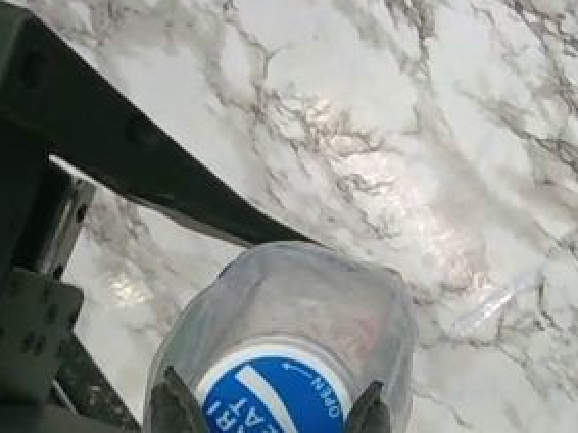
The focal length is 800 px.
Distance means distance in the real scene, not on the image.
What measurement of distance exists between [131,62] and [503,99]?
0.807ft

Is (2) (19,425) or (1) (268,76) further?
(1) (268,76)

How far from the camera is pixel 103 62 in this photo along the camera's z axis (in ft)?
1.84

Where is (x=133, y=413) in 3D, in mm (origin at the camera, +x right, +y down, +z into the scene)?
(-98, 125, 501)

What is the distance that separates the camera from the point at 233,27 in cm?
54.6

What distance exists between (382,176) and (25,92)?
34.6cm

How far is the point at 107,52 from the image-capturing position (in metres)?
0.56

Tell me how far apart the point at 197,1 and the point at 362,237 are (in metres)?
0.20

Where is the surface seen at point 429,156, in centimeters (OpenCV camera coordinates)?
(8.7, -3.6, 49.6)

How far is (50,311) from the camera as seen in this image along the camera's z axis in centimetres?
23.8

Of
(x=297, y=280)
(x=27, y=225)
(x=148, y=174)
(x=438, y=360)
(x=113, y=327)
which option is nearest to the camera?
(x=297, y=280)

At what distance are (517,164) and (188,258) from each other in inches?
8.35

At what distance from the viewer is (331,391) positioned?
132 millimetres

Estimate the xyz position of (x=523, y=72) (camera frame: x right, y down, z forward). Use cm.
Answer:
(14.3, -8.7, 49.5)

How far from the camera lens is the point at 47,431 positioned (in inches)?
8.05

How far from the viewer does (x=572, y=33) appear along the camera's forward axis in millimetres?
493

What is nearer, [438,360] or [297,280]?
[297,280]

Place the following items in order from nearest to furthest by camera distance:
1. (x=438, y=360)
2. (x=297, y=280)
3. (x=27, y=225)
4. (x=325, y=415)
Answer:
(x=325, y=415), (x=297, y=280), (x=27, y=225), (x=438, y=360)

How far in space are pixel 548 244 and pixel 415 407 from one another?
12.4cm

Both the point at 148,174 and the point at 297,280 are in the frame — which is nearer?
the point at 297,280

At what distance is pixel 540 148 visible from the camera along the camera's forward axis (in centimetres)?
48.2

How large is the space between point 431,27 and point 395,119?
0.06 m

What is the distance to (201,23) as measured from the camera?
55.2 centimetres
